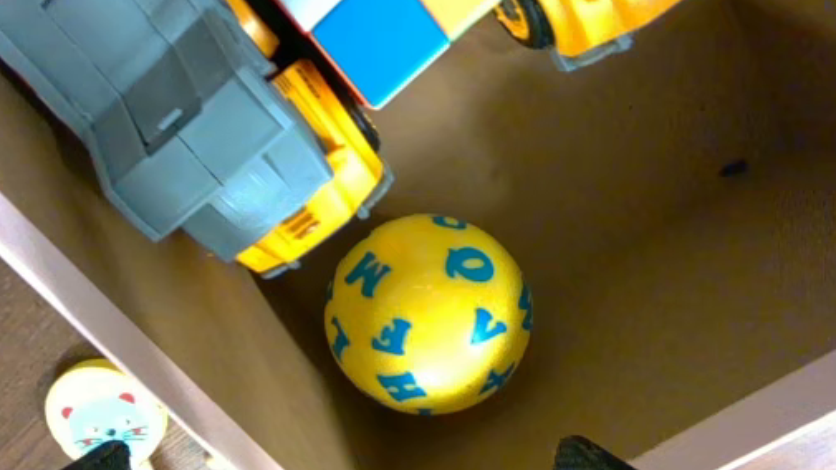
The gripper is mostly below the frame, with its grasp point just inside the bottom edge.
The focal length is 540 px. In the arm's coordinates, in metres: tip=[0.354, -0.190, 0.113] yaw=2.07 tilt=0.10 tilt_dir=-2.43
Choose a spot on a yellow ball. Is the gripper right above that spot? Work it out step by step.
Yellow ball: pixel (426, 295)
Where the gripper would land: (351, 300)
Gap right in the image ~ 0.022 m
Gap up in the image ~ 0.005 m
Image right, in the arm's axes = (cos(yaw), sin(yaw)) = (cos(2.07), sin(2.07)) = (-0.479, 0.878)
Image up, in the arm's axes = (-sin(yaw), cos(yaw)) = (-0.878, -0.479)
Move = gap right * image right + gap up * image up = 0.022 * (-0.479, 0.878) + 0.005 * (-0.878, -0.479) = (-0.015, 0.017) m
New position = tip + move = (0.354, -0.190) + (-0.015, 0.017) = (0.339, -0.173) m
Length of the move = sqrt((-0.015)**2 + 0.017**2) = 0.023 m
Lined up (within 0.02 m)? 0.023 >= 0.02, so no
